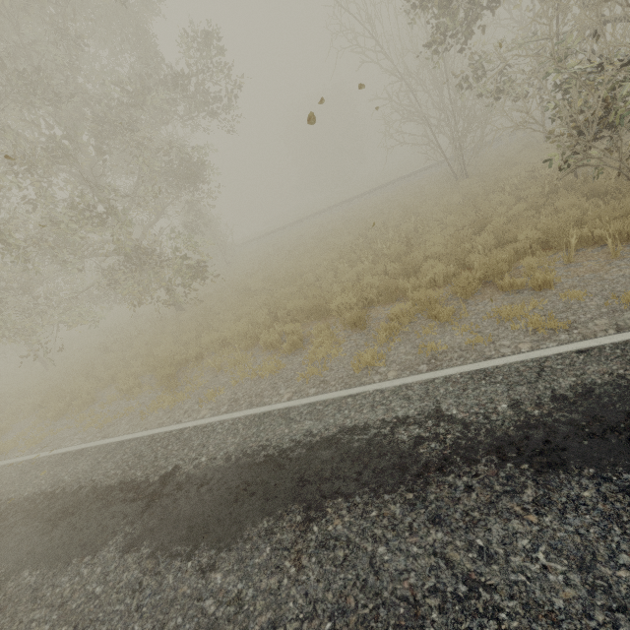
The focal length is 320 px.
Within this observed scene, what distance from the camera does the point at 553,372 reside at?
3855mm

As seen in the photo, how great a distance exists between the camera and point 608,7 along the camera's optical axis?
721 centimetres

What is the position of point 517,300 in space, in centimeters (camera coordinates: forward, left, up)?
(584, -375, 26)

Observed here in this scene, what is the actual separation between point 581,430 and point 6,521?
8.73 metres

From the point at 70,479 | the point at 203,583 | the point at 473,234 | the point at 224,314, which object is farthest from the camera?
the point at 224,314

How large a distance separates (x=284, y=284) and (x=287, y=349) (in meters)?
5.76

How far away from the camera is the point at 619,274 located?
535 cm

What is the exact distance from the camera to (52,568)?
4.10 m

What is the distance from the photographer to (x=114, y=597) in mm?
3391

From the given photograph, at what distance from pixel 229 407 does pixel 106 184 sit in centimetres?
778

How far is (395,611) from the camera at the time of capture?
2377mm

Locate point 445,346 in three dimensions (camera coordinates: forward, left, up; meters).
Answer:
(5.32, -2.20, -0.52)

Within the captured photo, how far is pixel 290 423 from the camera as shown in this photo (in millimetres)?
4938

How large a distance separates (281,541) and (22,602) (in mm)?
3438

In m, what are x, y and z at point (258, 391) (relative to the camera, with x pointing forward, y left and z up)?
(6.59, 1.18, -1.60)

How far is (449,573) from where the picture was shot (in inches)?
96.7

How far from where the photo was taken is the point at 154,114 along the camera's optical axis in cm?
1502

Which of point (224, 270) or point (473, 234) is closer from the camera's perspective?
point (473, 234)

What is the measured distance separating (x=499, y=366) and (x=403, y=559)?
2.79m

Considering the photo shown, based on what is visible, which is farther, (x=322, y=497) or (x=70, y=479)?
(x=70, y=479)

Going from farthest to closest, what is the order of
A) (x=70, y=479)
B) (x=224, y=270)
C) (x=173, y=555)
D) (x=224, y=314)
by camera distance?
(x=224, y=270) > (x=224, y=314) > (x=70, y=479) > (x=173, y=555)

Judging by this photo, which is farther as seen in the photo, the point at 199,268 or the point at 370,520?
the point at 199,268

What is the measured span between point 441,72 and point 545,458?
1982 cm
